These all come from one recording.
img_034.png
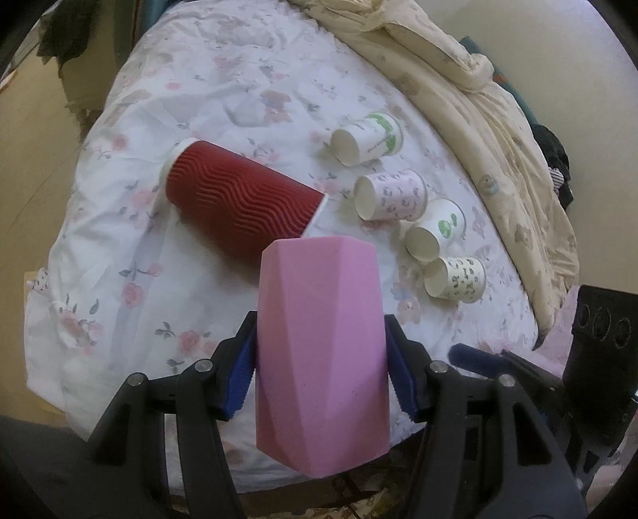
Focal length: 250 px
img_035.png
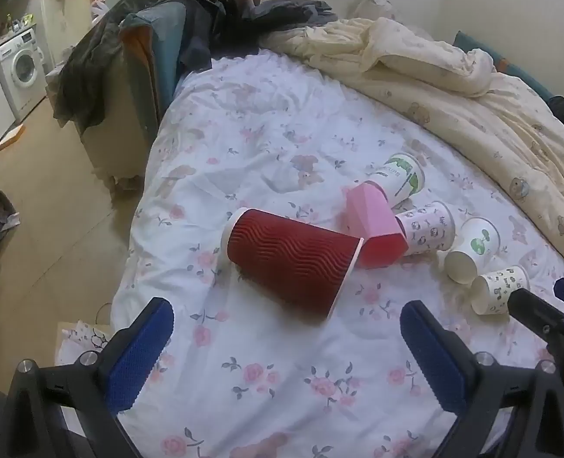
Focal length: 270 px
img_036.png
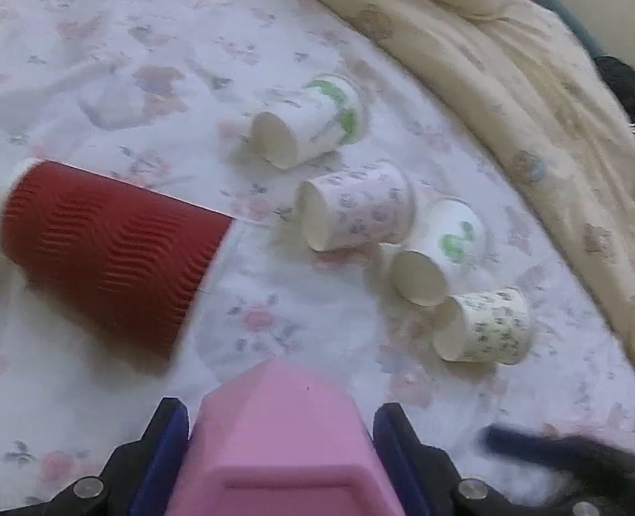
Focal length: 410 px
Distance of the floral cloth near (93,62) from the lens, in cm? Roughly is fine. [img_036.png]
28 cm
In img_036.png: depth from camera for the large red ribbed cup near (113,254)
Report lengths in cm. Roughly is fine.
17 cm
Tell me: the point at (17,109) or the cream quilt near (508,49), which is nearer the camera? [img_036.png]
The point at (17,109)
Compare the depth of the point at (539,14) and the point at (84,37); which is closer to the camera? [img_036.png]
The point at (84,37)
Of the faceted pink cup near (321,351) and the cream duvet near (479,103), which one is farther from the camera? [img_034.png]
The cream duvet
